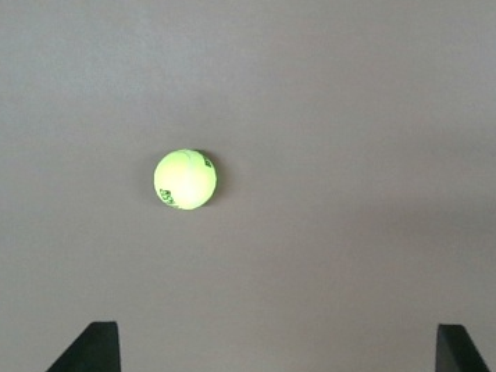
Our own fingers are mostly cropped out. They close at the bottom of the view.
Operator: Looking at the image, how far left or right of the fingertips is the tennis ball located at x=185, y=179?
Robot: About 12.9 centimeters to the left, I think.
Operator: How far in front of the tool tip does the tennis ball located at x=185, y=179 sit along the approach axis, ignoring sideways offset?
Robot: 42.9 centimeters in the pointing direction.
